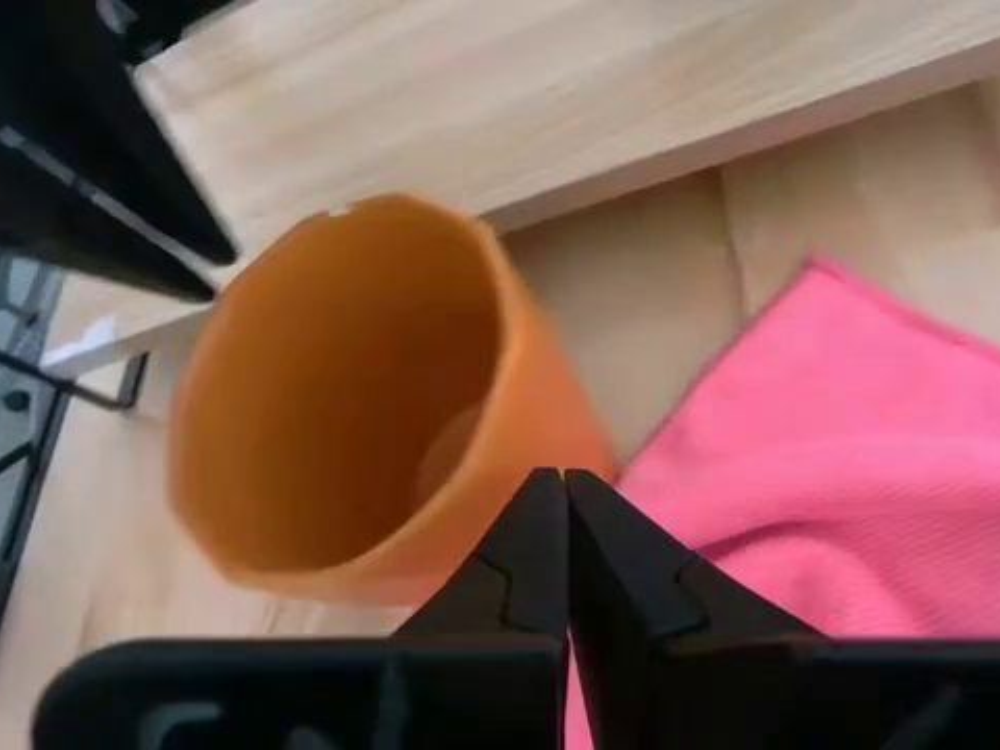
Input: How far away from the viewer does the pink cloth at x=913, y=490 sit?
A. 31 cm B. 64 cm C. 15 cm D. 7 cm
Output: C. 15 cm
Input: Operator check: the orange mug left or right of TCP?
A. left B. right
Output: A. left
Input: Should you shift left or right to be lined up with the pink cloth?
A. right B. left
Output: A. right
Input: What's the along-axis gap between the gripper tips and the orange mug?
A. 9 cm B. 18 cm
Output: A. 9 cm
